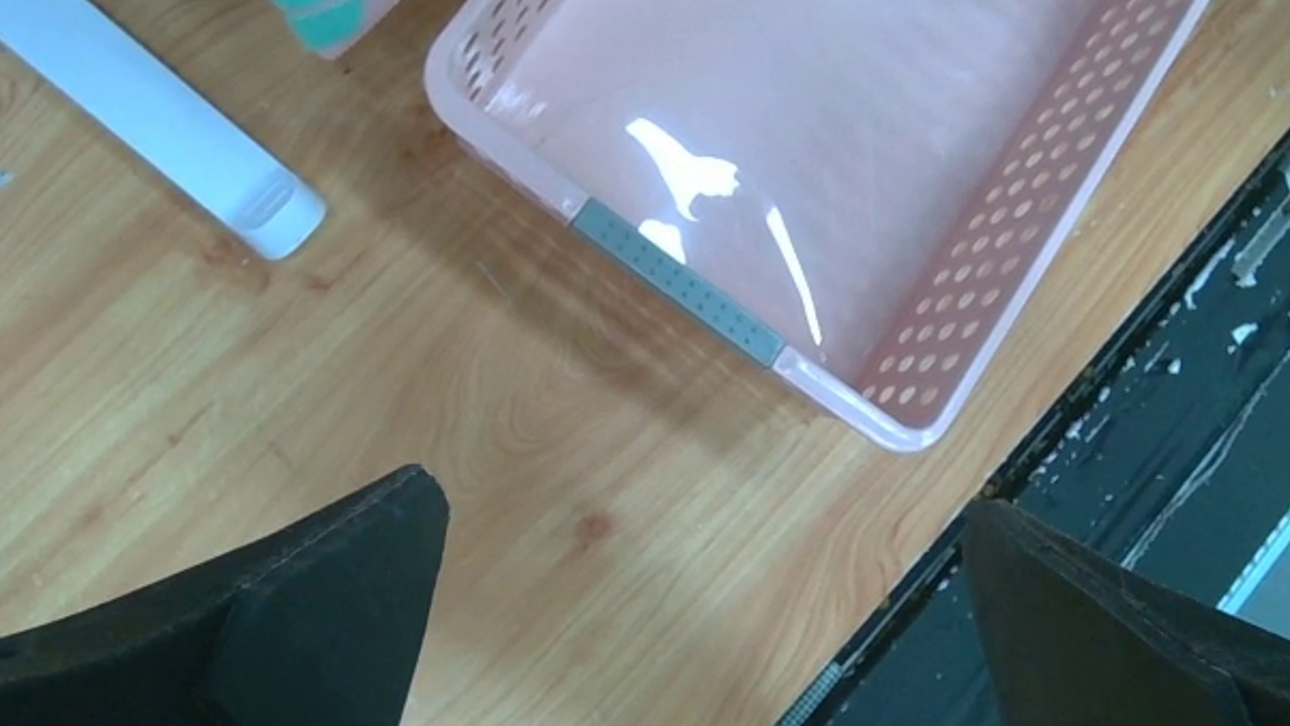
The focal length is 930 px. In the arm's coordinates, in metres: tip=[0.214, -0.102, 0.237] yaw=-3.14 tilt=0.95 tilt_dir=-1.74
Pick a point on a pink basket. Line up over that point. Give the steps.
Pink basket: at (805, 69)
Spot straight below the gripper: (566, 467)
Gap right in the picture ≈ 0.095 m
Gap up in the picture ≈ 0.172 m
Picture right, in the arm's axes = (cos(yaw), sin(yaw)) = (cos(-3.14), sin(-3.14)) = (-1.000, -0.002)
Picture up, in the arm's axes = (-sin(yaw), cos(yaw)) = (0.002, -1.000)
Move = gap right * picture right + gap up * picture up = 0.095 * (-1.000, -0.002) + 0.172 * (0.002, -1.000) = (-0.095, -0.172) m
New position = tip + move = (0.214, -0.102) + (-0.095, -0.172) = (0.119, -0.274) m
Length of the move = sqrt((-0.095)^2 + (-0.172)^2) = 0.196 m
Lined up before the move (within 0.02 m)? 0.196 >= 0.02, so no
